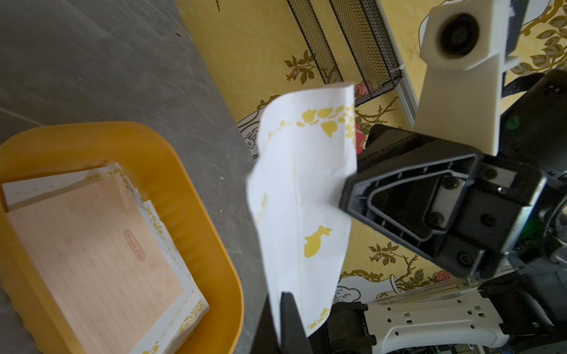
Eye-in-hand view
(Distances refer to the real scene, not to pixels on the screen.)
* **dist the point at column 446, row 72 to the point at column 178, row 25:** 58.4 cm
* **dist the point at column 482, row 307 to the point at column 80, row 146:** 53.5 cm
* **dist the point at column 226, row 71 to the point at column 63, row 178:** 51.6 cm
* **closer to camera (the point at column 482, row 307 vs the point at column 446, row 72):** The point at column 446, row 72
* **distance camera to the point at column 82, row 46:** 29.0 cm
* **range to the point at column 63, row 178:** 21.1 cm
